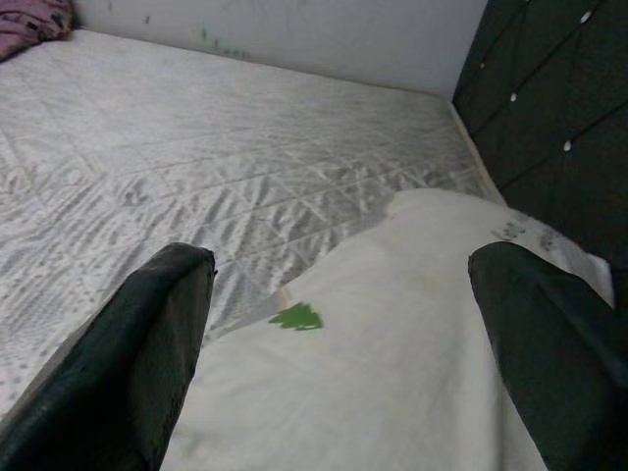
Check whether the distance from the camera to pixel (x=511, y=323) exceeds 5 inches.
no
is the camera less than 32 inches away from pixel (x=226, y=95)
no
between pixel (x=444, y=442) and pixel (x=526, y=413) which is further from camera
It's pixel (x=444, y=442).
